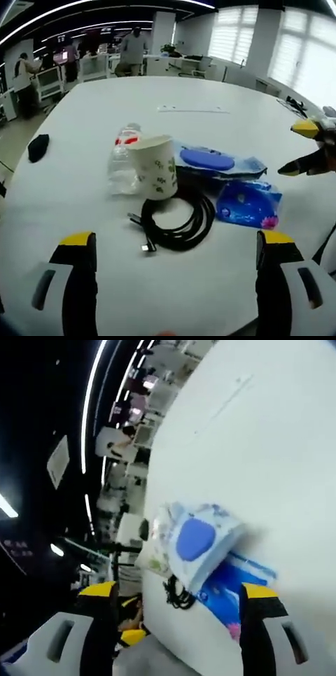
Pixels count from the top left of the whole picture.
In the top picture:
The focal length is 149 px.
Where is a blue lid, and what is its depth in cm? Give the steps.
Location: (218, 162)
Opposite edges: (180, 156), (234, 164)
Span in the image = sqrt((234 - 180)^2 + (164 - 156)^2) = 55 px
Real span: about 10.4 cm
Distance from the camera = focal length * real span / span in the image = 149 * 10.4 / 55 = 28.2 cm
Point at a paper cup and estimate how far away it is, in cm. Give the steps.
Location: (155, 167)
Opposite edges: (134, 169), (175, 164)
Span in the image = sqrt((175 - 134)^2 + (169 - 164)^2) = 41 px
Real span: about 5.5 cm
Distance from the camera = focal length * real span / span in the image = 149 * 5.5 / 41 = 20.0 cm
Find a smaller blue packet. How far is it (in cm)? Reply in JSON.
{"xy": [249, 204], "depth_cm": 24.5}
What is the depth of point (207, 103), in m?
0.584
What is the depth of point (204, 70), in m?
2.635
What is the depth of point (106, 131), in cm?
35.7
